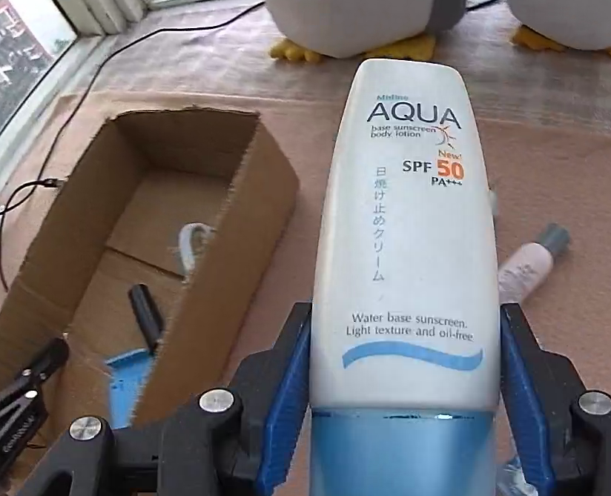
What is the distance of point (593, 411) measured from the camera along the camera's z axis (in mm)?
67

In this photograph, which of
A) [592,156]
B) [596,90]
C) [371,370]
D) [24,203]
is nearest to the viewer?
[371,370]

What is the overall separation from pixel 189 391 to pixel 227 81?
0.958ft

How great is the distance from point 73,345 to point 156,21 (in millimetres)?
455

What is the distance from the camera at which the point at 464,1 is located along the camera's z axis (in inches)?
11.88

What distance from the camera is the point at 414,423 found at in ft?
0.291

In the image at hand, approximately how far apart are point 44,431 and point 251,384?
0.301 m

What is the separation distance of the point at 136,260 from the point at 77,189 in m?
0.073

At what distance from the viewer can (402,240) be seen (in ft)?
0.340

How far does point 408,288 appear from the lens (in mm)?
99

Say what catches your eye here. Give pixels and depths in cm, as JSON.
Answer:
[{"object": "white sunscreen tube", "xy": [403, 259], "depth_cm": 10.2}, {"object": "open cardboard box", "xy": [255, 200], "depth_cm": 25.3}, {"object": "small pink bottle", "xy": [526, 267], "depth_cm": 20.4}]

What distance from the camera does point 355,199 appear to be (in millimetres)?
113

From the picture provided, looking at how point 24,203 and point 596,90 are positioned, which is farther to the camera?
point 24,203

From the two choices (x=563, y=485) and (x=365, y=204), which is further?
(x=365, y=204)

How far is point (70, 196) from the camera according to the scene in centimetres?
31.9

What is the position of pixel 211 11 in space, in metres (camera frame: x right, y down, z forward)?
(-0.129, -0.285, 0.509)

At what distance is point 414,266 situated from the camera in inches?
3.97

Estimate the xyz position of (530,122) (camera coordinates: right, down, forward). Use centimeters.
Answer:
(14.5, -8.1, 26.5)
